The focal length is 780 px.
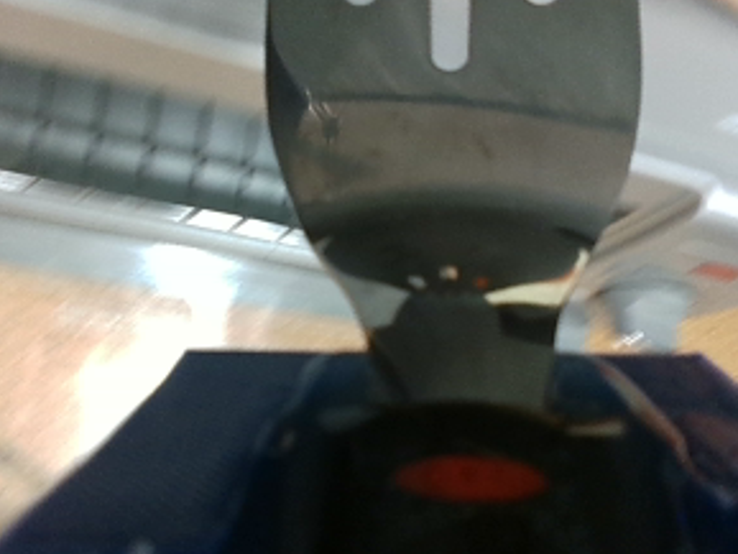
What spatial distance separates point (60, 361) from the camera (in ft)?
1.291

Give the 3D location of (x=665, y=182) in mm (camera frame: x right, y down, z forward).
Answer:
(88, -28, 233)

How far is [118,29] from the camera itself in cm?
17.6

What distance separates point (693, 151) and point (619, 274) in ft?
0.243

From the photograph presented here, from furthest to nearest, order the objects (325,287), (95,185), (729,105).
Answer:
(325,287)
(95,185)
(729,105)

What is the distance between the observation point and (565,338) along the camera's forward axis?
35.4 cm

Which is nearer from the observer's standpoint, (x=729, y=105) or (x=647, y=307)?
(x=729, y=105)

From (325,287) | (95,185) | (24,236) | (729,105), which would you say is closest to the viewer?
(729,105)

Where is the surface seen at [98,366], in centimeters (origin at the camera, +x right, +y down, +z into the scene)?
(-13.8, 4.5, 40.0)

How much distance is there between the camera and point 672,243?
263 millimetres

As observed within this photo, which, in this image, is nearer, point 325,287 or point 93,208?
point 93,208

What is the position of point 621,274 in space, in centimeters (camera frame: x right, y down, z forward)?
(9.5, -0.1, 29.3)

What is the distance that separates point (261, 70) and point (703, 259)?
0.170 meters

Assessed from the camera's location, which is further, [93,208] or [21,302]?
[21,302]

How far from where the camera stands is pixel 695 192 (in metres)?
0.237

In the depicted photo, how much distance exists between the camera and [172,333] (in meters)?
0.400

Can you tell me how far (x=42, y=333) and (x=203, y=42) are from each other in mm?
257

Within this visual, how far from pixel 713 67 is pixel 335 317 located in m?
0.208

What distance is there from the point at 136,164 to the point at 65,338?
0.143 metres

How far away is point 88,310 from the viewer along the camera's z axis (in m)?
0.399

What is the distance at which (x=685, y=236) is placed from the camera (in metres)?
0.256

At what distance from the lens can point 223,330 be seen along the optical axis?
39.2cm
